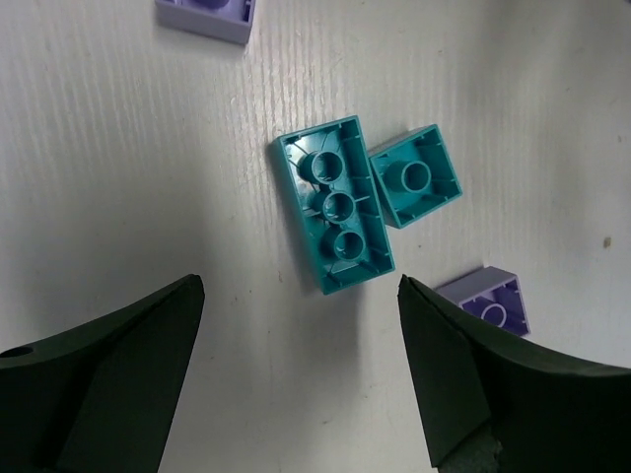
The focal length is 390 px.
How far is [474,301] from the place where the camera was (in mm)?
176

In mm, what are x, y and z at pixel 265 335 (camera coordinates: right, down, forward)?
(-23, 42, 174)

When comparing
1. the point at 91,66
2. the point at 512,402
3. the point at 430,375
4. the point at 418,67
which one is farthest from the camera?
the point at 418,67

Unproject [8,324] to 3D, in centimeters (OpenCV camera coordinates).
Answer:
(-12.0, 3.2, 14.9)

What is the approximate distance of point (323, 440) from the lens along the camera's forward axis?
0.19 m

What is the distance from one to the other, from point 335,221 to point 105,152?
0.09 meters

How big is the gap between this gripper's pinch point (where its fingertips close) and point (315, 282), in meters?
0.03

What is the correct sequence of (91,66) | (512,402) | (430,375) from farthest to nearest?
(91,66) → (430,375) → (512,402)

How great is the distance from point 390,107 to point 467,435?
0.13 metres

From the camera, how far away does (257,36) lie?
0.15 meters

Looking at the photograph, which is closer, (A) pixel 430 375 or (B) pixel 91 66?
(A) pixel 430 375

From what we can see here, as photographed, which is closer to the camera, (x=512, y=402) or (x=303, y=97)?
(x=512, y=402)

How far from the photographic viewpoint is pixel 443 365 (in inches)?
3.89

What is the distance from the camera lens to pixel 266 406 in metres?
0.18

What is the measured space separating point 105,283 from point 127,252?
0.050 feet

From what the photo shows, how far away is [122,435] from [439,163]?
141mm

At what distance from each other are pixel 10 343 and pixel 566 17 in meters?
0.28

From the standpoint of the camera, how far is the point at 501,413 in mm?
69

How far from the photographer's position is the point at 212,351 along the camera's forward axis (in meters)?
0.17

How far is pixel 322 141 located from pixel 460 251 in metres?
0.09

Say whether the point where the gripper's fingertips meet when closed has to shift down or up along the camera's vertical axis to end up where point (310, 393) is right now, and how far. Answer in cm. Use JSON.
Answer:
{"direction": "down", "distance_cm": 5.6}

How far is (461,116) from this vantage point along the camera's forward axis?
0.583ft

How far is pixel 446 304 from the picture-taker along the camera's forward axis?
0.11 meters

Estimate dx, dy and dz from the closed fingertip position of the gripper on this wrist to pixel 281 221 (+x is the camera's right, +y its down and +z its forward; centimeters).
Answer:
(-0.8, -2.6, 1.7)

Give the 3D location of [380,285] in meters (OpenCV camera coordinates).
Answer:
(0.030, 0.020, 0.183)

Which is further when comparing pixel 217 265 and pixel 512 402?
pixel 217 265

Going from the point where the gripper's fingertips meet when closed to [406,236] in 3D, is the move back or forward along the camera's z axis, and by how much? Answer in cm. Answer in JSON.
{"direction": "forward", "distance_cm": 3.2}
